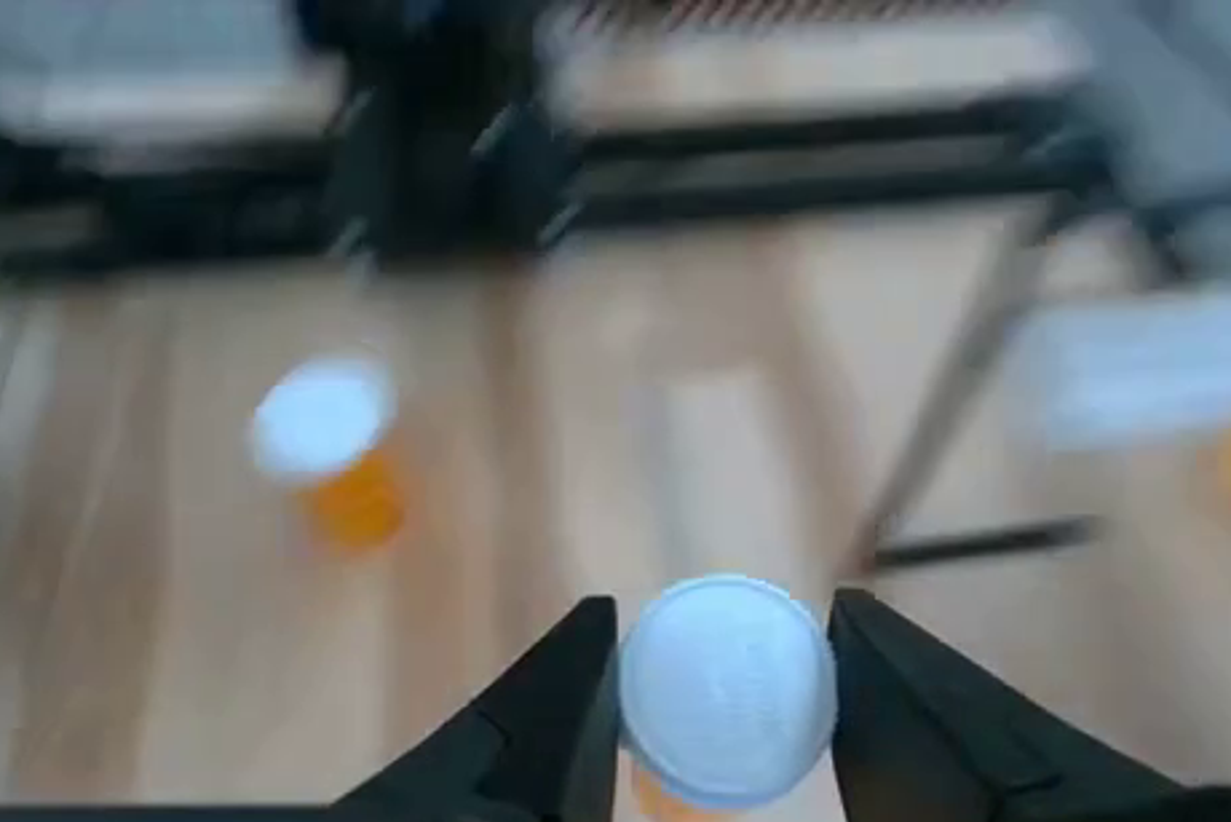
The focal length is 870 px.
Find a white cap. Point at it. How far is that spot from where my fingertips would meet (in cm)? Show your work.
Where the fingertips would meet: pixel (715, 635), depth: about 10.9 cm
White cap: pixel (729, 692), depth: about 9.3 cm
Forward = object depth - fingertip depth = 9.3 - 10.9 = -1.6 cm
Right of the fingertips: about 0.0 cm
Down from the fingertips: about 0.4 cm
Distance = sqrt(forward^2 + right^2 + down^2) = sqrt((-1.6)^2 + 0.0^2 + 0.4^2) = 1.6 cm
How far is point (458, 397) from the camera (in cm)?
40.4
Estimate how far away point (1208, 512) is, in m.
0.20
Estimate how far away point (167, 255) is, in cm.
44.1
